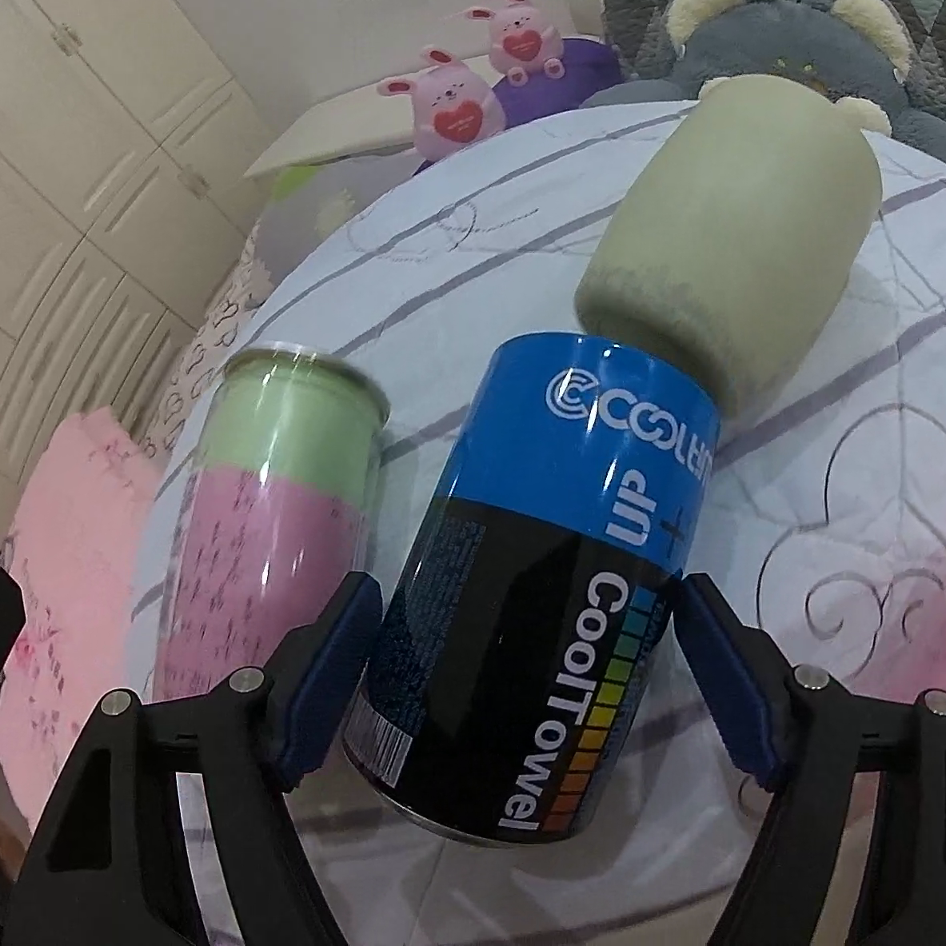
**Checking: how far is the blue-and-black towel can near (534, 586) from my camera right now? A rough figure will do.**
approximately 9 centimetres

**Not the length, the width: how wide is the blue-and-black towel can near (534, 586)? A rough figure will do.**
approximately 6 centimetres

